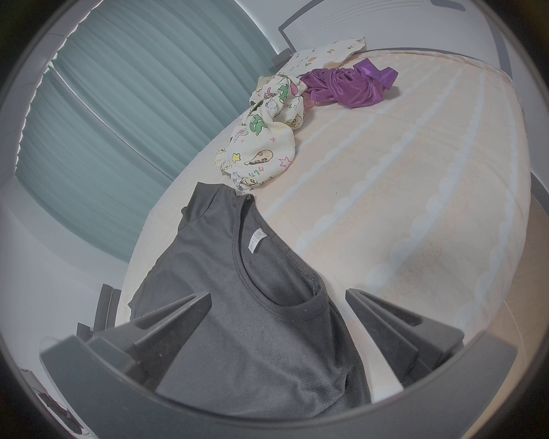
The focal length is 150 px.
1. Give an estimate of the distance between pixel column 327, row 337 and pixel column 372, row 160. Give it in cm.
I'd say 19.4 centimetres.
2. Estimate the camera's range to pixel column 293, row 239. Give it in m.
The depth is 0.166 metres.
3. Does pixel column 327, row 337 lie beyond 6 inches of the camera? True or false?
false
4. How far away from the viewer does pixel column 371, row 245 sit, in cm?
Around 11.5 centimetres.
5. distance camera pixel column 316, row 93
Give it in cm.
About 28.2 centimetres from the camera.
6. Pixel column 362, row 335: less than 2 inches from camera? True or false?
false
